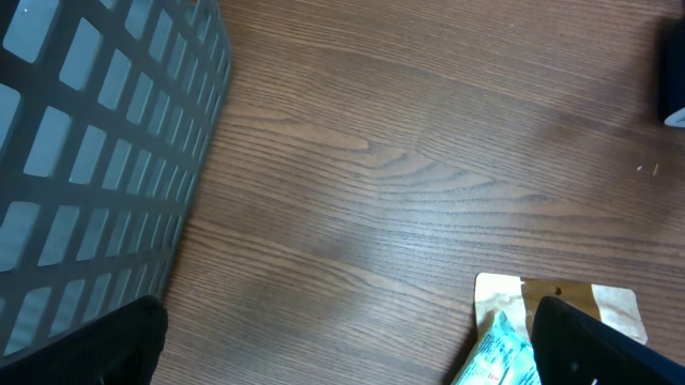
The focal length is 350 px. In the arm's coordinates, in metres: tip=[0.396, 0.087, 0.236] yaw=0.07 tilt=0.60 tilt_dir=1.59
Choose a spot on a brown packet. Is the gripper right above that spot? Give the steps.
Brown packet: at (507, 293)
Going straight down, the gripper lands at: (333, 264)
Error right in the picture ≈ 0.170 m
Error up in the picture ≈ -0.026 m
Picture right, in the arm's axes = (cos(yaw), sin(yaw)) = (cos(0.07), sin(0.07)) = (0.998, 0.070)
Picture up, in the arm's axes = (-sin(yaw), cos(yaw)) = (-0.070, 0.998)
Move = error right × picture right + error up × picture up = 0.170 × (0.998, 0.070) + (-0.026) × (-0.070, 0.998) = (0.171, -0.014) m
Goal = tip + move = (0.396, 0.087) + (0.171, -0.014) = (0.567, 0.073) m
Length of the move = √(0.171² + (-0.014)²) = 0.172 m
Lined up (within 0.02 m)? 0.172 ≥ 0.02, so no
